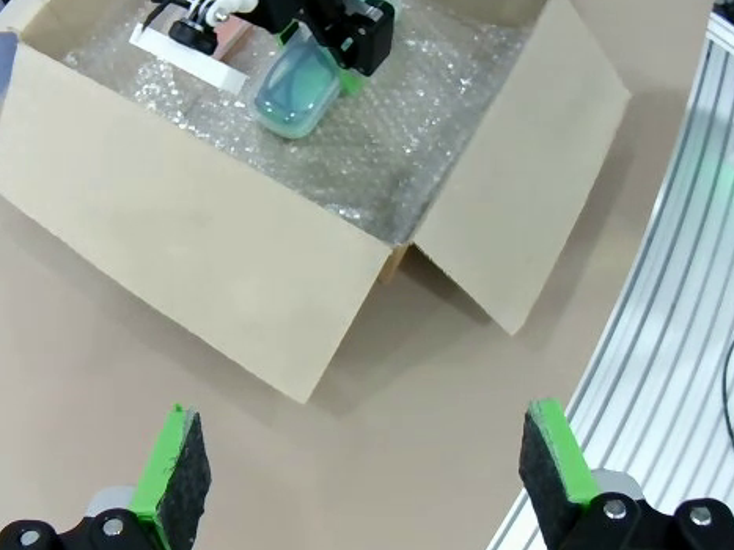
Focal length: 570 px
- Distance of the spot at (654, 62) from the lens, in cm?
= 50.3
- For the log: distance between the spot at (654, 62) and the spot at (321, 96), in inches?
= 13.6
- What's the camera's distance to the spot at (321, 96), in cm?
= 43.4
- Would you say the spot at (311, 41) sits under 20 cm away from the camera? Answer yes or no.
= no
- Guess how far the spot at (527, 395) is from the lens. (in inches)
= 16.9
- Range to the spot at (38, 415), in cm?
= 40.5
